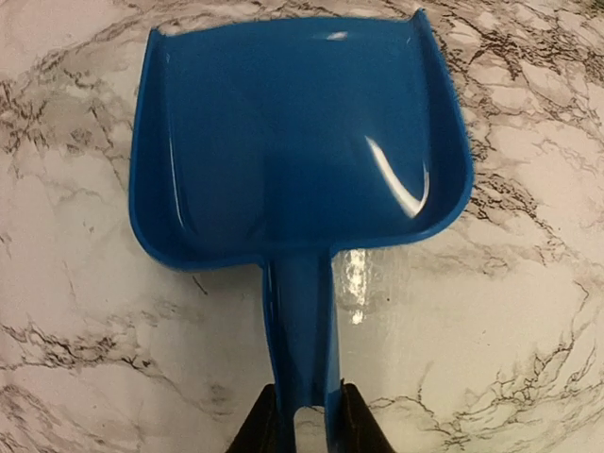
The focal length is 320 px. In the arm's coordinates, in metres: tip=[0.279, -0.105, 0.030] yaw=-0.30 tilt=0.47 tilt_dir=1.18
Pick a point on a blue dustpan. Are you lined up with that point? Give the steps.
Blue dustpan: pixel (296, 141)
Spot straight below the gripper: (307, 368)
Gap right in the picture ≈ -0.002 m
Gap up in the picture ≈ 0.089 m
Picture right, in the arm's axes = (cos(yaw), sin(yaw)) = (cos(-0.30), sin(-0.30)) = (0.955, -0.296)
Picture up, in the arm's axes = (-sin(yaw), cos(yaw)) = (0.296, 0.955)
Move = gap right · picture right + gap up · picture up = -0.002 · (0.955, -0.296) + 0.089 · (0.296, 0.955) = (0.024, 0.086) m
Goal = tip + move = (0.279, -0.105) + (0.024, 0.086) = (0.303, -0.019) m
Length of the move = √(0.024² + 0.086²) = 0.089 m
Lined up (within 0.02 m)? 0.089 ≥ 0.02, so no
